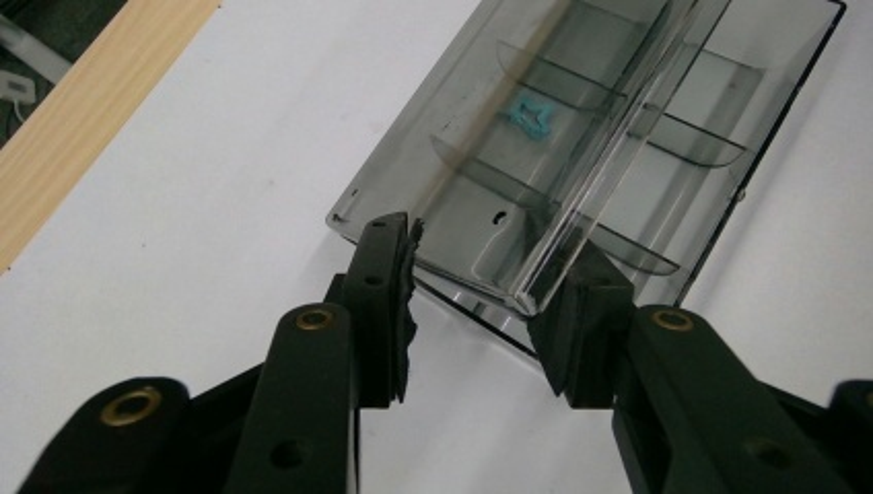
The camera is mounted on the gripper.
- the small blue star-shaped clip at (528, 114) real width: 1 in
